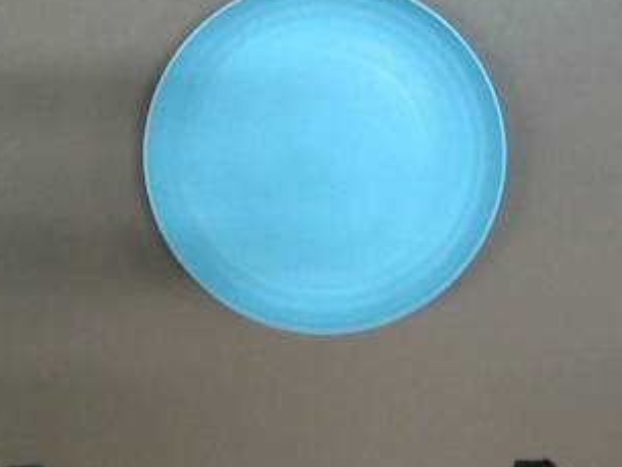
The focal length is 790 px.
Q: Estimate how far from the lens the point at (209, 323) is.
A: ~48.2 cm
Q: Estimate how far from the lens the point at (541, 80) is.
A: ~44.0 cm
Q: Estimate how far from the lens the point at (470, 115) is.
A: ~44.0 cm
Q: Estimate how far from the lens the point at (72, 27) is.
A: ~43.6 cm
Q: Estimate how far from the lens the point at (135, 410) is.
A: ~49.7 cm
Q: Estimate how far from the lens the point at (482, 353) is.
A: ~48.5 cm
